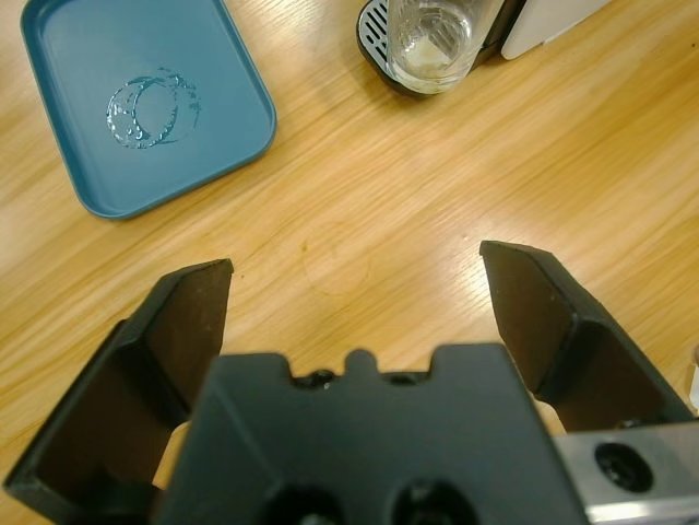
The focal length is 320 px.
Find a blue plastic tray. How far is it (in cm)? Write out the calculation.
Pixel: (158, 104)
Edge pixels: (49, 119), (245, 48)
Size in pixels = √((245 - 49)² + (119 - 48)²) = 208 px
Actual size ≈ 17.3 cm
Depth = focal length × actual size / size in pixels = 320 × 17.3 / 208 = 26.6 cm
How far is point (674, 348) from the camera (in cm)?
24.7
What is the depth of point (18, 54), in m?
0.274
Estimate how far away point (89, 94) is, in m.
0.268
